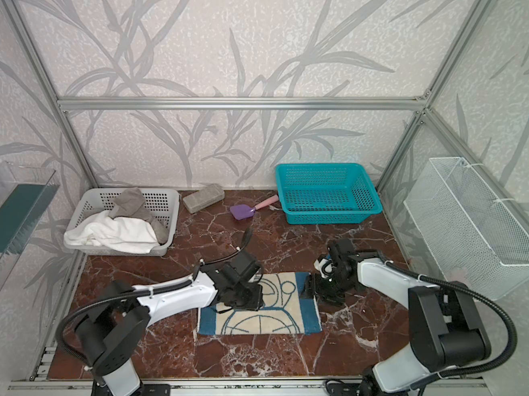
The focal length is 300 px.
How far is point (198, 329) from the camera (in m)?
0.86
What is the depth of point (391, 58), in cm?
88.8
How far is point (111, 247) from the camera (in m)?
0.92
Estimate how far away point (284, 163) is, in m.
1.20
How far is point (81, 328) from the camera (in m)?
0.48
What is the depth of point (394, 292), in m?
0.57
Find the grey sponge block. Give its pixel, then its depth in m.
(212, 193), 1.191 m
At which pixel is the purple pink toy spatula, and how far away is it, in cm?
(239, 211), 118.0 cm
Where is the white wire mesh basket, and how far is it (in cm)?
(483, 241), 63.5 cm
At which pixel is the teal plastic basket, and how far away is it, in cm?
(309, 192), 123.4 cm
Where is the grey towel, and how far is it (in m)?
(130, 202), 1.066 m
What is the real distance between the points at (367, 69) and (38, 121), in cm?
102.8
